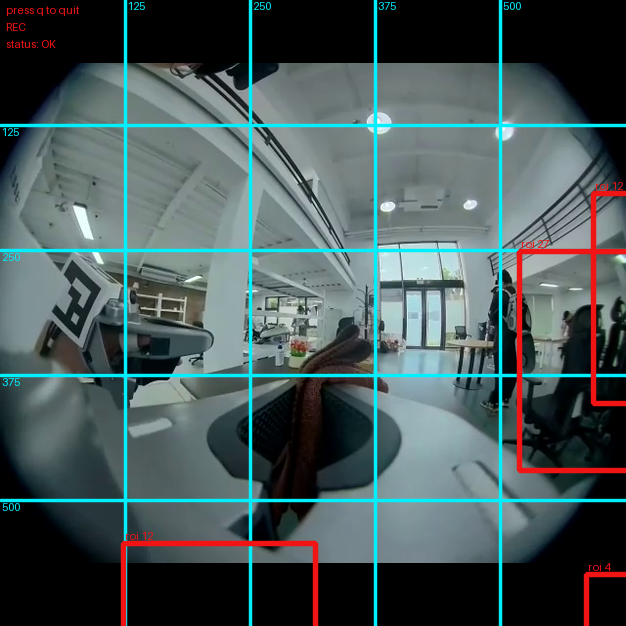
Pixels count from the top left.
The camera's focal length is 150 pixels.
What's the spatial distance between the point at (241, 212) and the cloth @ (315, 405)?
roughly 1.37 meters

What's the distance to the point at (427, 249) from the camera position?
4.73 meters, roughly.

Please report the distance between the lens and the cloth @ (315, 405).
0.09 meters, roughly.

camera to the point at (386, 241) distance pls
5.39 meters or so.

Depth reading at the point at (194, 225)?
It's roughly 2.03 meters from the lens.

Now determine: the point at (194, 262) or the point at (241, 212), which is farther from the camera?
Probably the point at (194, 262).

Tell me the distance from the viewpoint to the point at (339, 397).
Depth: 0.08 meters.

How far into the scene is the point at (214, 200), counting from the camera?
Its depth is about 1.57 meters.

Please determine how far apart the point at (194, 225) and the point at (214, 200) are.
Approximately 0.87 meters.

